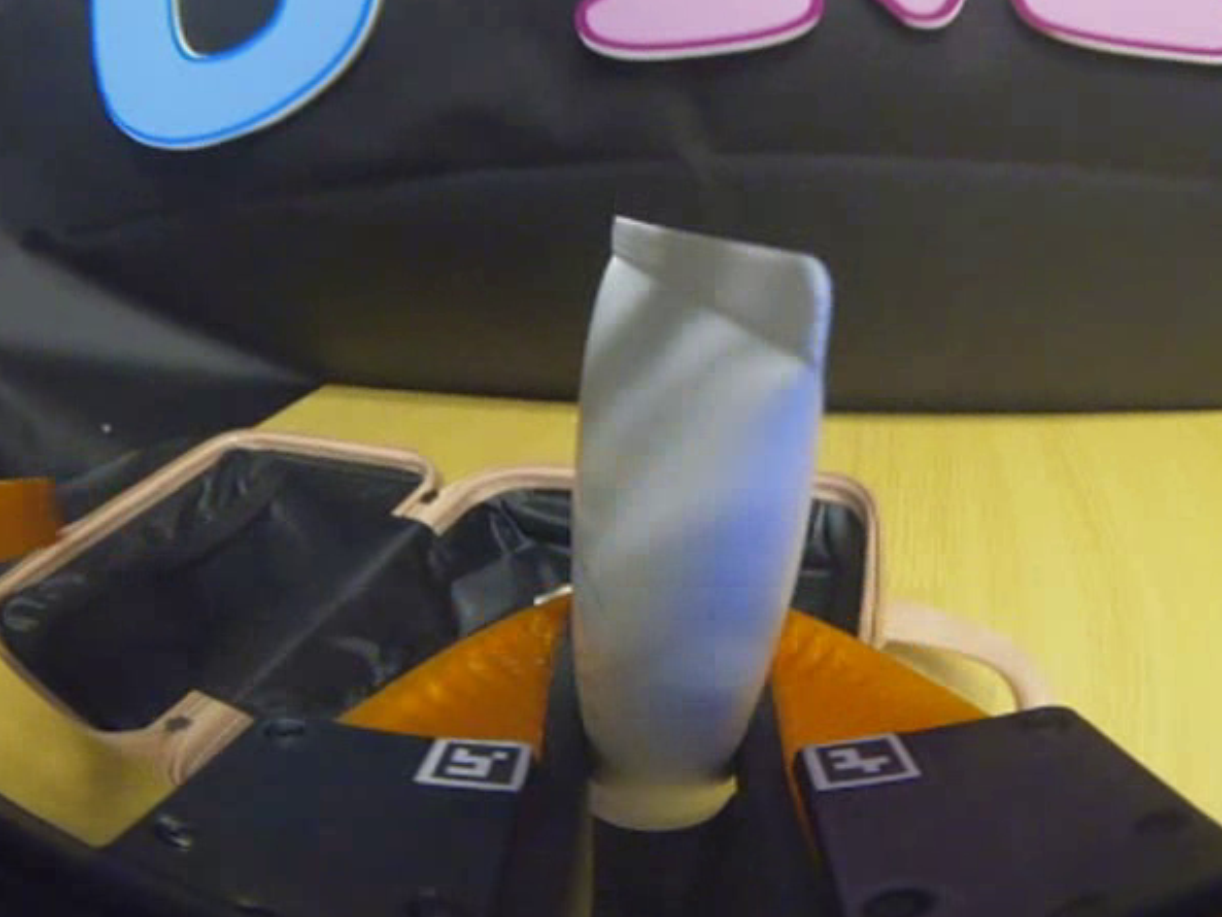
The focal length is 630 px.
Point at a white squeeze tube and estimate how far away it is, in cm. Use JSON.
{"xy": [699, 394], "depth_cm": 7.0}
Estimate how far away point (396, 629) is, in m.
0.254
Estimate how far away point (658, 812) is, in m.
0.088
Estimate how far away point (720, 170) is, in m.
0.319
